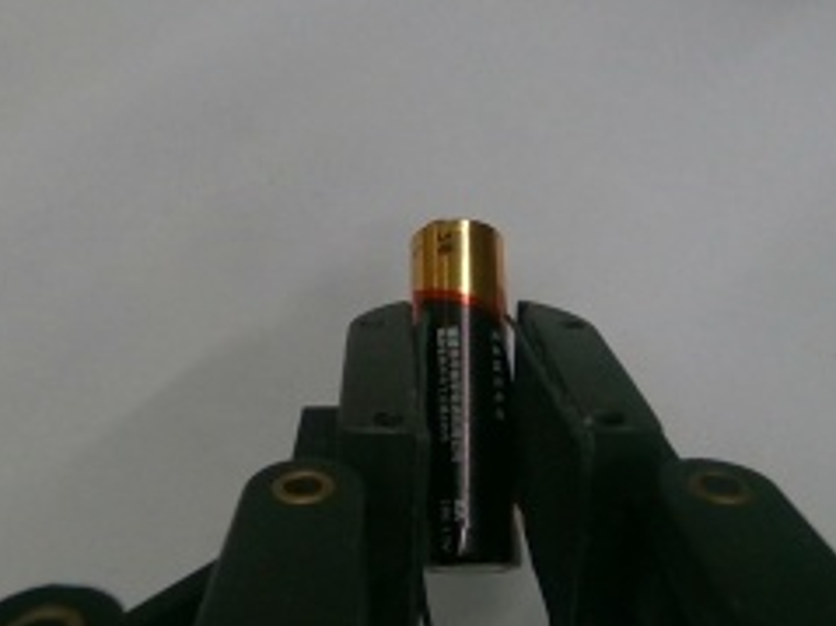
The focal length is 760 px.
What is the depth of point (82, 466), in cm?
12.3
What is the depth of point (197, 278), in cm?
13.9
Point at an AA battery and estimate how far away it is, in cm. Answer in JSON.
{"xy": [459, 299], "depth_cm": 10.1}
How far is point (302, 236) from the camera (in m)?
0.145
